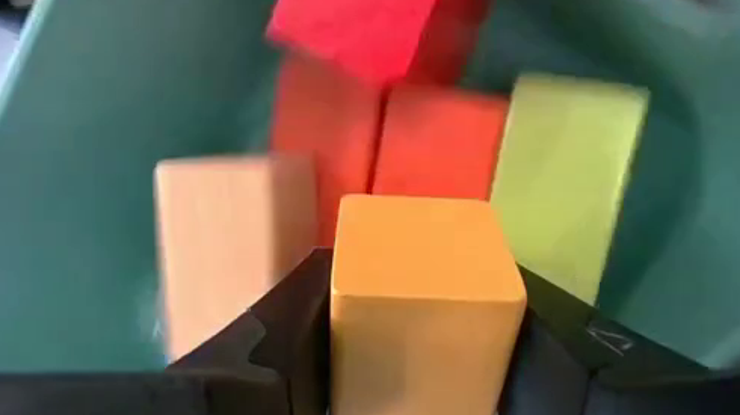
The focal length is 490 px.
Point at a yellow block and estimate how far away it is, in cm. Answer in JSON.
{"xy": [426, 282], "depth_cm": 7.2}
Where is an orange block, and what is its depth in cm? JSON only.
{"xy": [322, 103], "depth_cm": 13.5}
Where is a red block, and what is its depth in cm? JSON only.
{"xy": [434, 171], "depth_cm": 12.6}
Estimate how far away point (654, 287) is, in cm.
13.8
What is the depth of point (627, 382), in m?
0.055
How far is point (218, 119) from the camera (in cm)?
17.3
